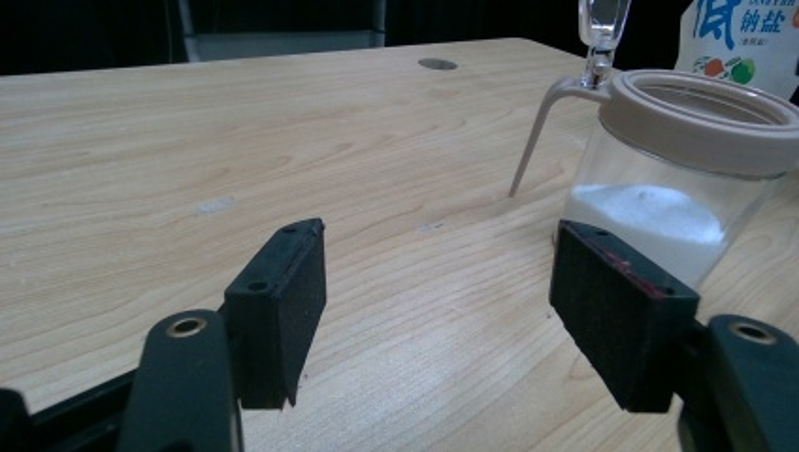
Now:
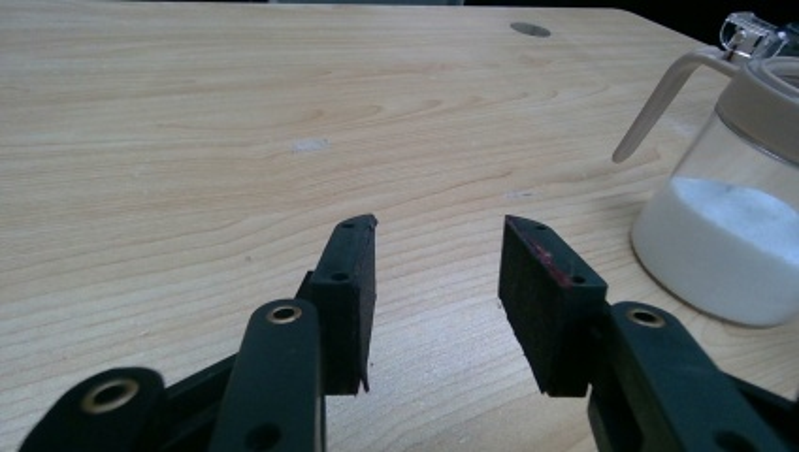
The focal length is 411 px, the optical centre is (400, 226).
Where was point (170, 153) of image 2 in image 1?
[56, 234]
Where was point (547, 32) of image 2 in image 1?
[454, 65]
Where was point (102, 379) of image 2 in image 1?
on the gripper
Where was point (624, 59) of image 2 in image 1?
[526, 83]
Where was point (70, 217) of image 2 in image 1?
out of view
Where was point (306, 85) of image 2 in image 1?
[211, 144]
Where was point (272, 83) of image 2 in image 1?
[175, 146]
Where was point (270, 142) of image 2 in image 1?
[171, 207]
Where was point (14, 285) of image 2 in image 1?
out of view
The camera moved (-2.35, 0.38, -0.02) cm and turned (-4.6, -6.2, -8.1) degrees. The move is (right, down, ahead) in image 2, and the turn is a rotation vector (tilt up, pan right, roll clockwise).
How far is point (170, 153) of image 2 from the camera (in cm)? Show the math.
In image 1: (56, 234)
Lens distortion: small
Corrected for the turn = (56, 234) rotated by (4.6, 6.2, 8.1) degrees = (128, 160)
Parallax in x = 128 - 170 = -42 px
Pixels from centre = 128 - 400 = -272 px
Depth = (focal length · move right - pixels from centre · move ahead) / parallax = (411 · (-2.35) - (-272) · (-0.02)) / (-42) = (-965.85 - 5.44) / (-42) = -971.29 / (-42) = 23.1 cm
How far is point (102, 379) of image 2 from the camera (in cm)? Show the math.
In image 1: it moves with the camera, so can't triangulate
Depth ≈ 5.7 cm
